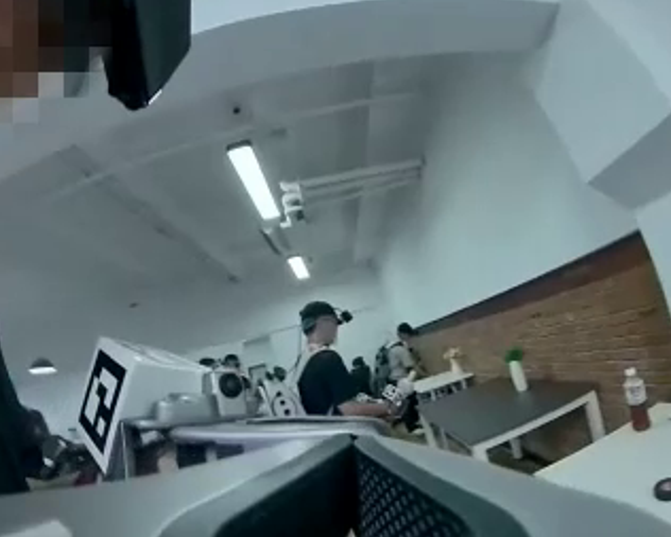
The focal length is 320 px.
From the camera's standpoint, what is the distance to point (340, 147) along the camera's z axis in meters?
2.731

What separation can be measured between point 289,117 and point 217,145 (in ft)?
2.121

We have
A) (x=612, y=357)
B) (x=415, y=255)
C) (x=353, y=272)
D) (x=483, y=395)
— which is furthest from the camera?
(x=353, y=272)

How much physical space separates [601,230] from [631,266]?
18.9cm

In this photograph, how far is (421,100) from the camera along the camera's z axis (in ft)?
7.240

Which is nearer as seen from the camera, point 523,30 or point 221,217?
point 523,30

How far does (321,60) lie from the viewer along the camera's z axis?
0.852 m

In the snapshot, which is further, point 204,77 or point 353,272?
point 353,272

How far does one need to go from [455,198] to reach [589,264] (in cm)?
109.4

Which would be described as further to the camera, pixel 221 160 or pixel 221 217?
pixel 221 217

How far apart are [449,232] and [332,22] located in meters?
1.850

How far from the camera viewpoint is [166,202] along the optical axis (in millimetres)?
2877

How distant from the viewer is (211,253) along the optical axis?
13.224 ft

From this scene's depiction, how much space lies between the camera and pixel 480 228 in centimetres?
187.7

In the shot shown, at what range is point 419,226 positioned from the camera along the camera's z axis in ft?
9.487

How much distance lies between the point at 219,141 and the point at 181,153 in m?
0.329

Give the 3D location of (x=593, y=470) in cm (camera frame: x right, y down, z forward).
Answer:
(70.6, 54.8, 62.5)

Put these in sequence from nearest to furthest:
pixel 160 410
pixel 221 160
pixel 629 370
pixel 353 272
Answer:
1. pixel 160 410
2. pixel 629 370
3. pixel 221 160
4. pixel 353 272

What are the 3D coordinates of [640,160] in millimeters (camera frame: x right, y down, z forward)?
(823, -316, 649)

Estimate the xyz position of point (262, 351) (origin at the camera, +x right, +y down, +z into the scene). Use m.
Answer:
(-1.093, 1.214, 4.605)

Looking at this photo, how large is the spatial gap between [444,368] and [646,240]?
2793 millimetres

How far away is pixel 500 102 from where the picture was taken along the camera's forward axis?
140.6 centimetres

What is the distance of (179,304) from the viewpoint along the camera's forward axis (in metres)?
4.721
